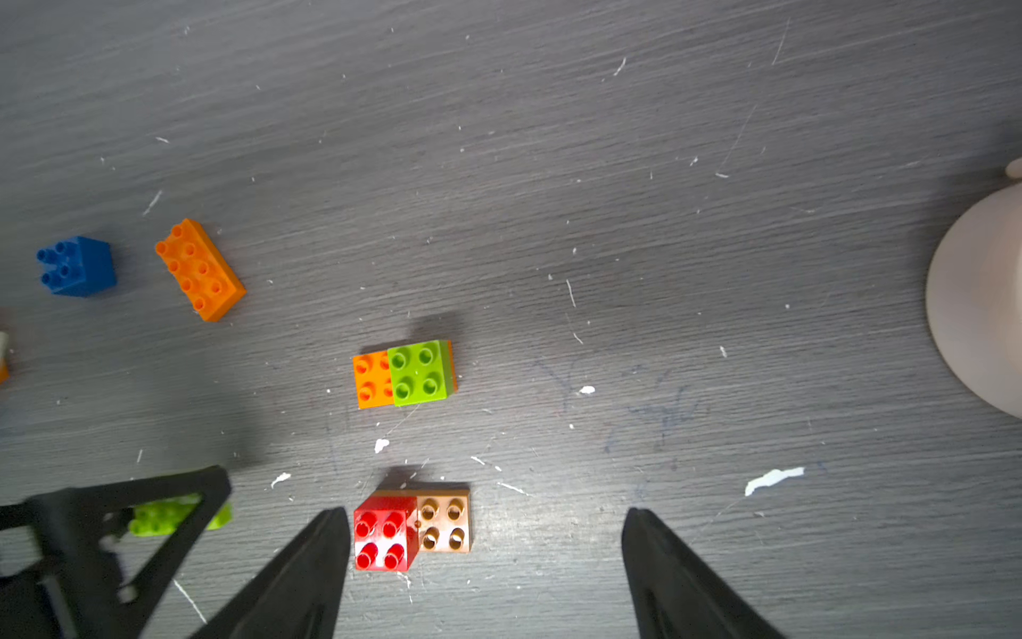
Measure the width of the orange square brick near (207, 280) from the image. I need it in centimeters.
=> The orange square brick near (207, 280): about 3.4cm.
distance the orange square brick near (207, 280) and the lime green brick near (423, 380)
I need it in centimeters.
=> Approximately 17.4cm.
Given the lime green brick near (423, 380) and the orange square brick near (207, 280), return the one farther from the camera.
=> Looks like the orange square brick.
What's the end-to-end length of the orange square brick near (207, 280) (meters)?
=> My estimate is 0.065m.
